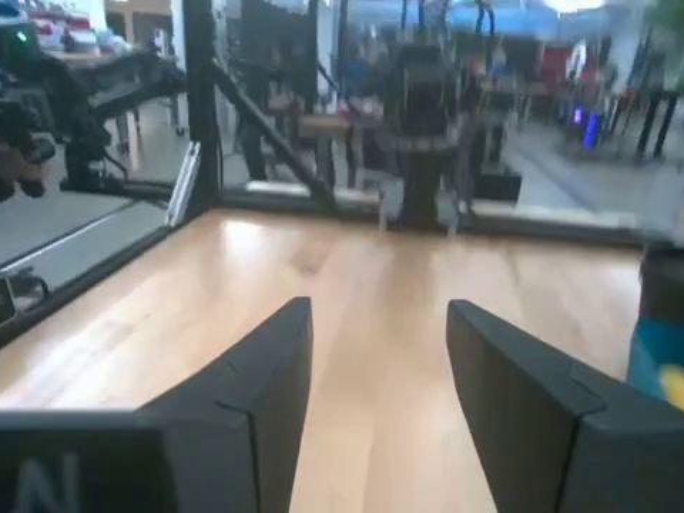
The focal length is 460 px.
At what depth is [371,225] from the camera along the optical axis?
2.513ft

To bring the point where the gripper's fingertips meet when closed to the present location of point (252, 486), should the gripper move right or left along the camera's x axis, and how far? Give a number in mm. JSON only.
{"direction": "left", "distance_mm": 20}

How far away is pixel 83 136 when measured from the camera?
794mm

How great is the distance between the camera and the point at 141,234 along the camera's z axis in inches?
26.28

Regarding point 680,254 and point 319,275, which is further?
point 319,275

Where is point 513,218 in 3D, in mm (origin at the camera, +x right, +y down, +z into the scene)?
(291, -64, 786)

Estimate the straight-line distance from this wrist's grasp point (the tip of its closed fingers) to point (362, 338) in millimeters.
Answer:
342

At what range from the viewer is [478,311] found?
0.098 metres

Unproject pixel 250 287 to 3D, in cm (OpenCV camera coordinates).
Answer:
(-10.7, 3.5, 53.6)

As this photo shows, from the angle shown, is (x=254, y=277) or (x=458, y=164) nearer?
(x=458, y=164)

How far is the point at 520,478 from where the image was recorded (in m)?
0.075

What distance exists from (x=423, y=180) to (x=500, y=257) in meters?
0.166

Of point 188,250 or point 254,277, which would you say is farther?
point 188,250

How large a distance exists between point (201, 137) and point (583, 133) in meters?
5.012

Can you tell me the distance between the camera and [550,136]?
4894 millimetres

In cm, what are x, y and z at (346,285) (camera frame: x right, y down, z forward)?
(0.6, 3.5, 55.0)

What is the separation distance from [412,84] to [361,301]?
0.255m

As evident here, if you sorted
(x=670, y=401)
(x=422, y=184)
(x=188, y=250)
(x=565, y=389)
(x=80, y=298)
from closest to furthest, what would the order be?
(x=565, y=389)
(x=670, y=401)
(x=80, y=298)
(x=188, y=250)
(x=422, y=184)

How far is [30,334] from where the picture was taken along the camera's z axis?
16.50 inches

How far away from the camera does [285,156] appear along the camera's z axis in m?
0.750

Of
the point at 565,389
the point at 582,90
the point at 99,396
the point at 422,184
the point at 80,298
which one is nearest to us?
the point at 565,389

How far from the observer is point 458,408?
363 mm

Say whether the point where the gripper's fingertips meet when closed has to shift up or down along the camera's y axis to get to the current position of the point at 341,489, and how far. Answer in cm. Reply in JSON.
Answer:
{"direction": "down", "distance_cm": 12.7}

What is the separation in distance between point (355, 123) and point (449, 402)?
0.338 metres

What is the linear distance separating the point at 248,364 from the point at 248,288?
0.470m

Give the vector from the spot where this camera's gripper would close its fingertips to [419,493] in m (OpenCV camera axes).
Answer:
(0.039, 0.130, 0.177)

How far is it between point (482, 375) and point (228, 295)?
450mm
